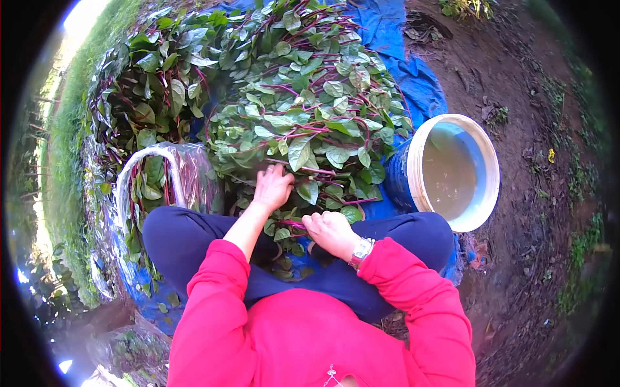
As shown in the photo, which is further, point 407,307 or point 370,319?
point 370,319

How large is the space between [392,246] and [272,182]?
29.8 cm

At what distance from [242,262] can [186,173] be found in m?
0.28

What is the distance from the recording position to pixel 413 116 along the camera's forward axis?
26.94 inches

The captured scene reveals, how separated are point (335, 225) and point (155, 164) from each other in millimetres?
473

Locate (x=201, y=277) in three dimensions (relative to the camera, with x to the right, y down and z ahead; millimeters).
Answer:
(-175, 123, 252)

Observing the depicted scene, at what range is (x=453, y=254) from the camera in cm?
68.7

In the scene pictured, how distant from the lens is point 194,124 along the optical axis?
642mm

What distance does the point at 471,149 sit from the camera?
0.47 meters

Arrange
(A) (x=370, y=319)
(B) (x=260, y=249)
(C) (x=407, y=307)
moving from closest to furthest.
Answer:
(C) (x=407, y=307) → (A) (x=370, y=319) → (B) (x=260, y=249)

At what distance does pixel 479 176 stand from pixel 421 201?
28.7cm

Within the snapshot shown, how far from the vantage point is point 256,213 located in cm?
40.4

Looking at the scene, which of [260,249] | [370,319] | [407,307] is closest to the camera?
[407,307]

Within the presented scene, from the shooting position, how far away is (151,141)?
0.44 m

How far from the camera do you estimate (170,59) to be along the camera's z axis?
33.8cm

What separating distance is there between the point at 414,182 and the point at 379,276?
0.741ft

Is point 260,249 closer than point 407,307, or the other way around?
point 407,307

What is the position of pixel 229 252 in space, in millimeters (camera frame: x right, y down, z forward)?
(-146, 92, 309)

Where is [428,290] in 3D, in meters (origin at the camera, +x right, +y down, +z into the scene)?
(0.183, 0.150, 0.257)

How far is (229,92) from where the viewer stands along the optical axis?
604 mm

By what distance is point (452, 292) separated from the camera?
0.24 m

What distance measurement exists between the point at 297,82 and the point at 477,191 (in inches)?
25.89

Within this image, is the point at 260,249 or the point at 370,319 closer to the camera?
the point at 370,319
